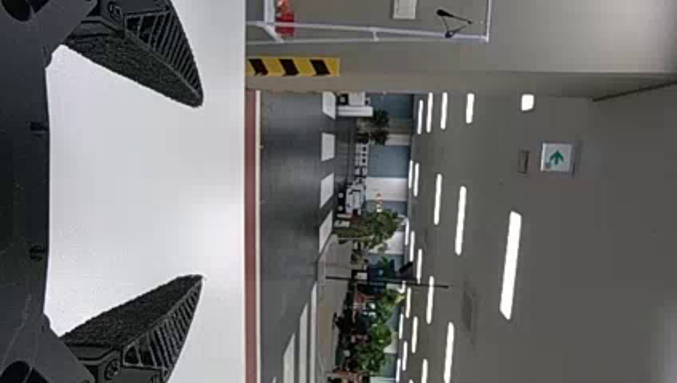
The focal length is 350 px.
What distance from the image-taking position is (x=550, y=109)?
3.32 m

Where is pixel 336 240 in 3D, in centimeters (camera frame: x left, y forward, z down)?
(6.5, 879.7, 127.3)

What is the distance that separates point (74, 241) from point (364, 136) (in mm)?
10138

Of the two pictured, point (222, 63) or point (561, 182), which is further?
point (561, 182)

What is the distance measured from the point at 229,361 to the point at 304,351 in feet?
18.11

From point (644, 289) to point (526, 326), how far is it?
172.5cm

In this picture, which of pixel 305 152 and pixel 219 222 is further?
pixel 305 152

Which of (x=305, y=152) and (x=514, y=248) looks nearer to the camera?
(x=514, y=248)

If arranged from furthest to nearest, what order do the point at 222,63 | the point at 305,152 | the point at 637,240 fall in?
the point at 305,152, the point at 637,240, the point at 222,63

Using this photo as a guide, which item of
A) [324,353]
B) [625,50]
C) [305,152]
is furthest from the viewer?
[324,353]

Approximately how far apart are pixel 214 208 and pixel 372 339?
9663 mm

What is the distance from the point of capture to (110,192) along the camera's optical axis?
0.31 meters

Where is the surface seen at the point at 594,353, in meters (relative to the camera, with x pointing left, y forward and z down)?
(-1.896, 2.533, 1.212)

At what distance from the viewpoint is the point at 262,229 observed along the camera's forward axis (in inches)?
132.54

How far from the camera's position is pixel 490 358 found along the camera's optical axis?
459.5 cm

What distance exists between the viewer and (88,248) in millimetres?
288

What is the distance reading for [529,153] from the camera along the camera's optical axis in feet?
12.30

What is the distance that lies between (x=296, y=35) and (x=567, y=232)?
2716mm

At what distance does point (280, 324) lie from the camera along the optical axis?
4.15 m

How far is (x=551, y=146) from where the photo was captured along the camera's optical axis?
2.84m

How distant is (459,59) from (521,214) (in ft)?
8.51

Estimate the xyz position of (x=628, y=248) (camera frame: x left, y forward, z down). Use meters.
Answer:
(-1.904, 2.249, 0.383)

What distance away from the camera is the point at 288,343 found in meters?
4.61
